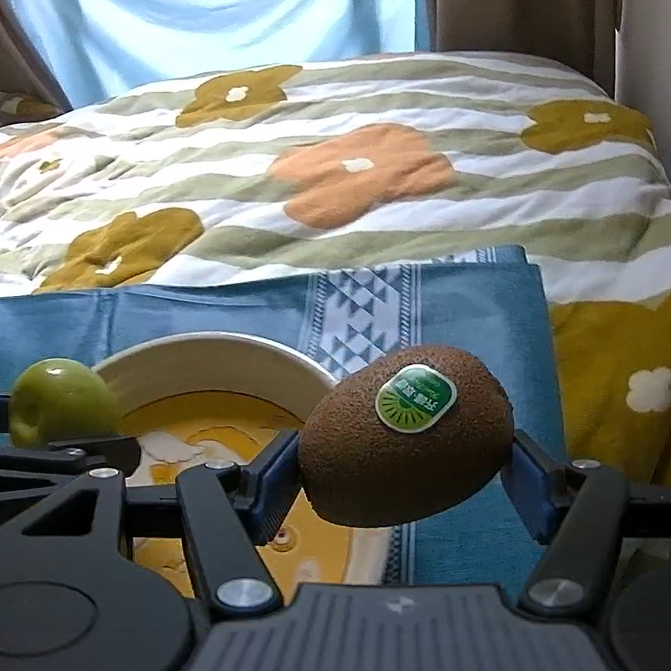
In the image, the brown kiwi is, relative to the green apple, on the right.
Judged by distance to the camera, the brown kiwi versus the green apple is closer.
